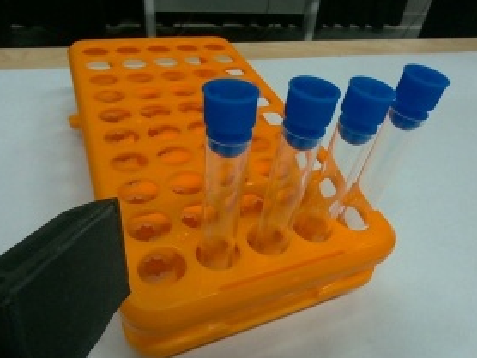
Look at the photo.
In image terms, the vertical direction the orange rack near <193, 304> must move to reach the blue cap near <314, 95> is up.
To reach the orange rack near <193, 304>, the blue cap near <314, 95> would have to move horizontally in the image, toward the left.
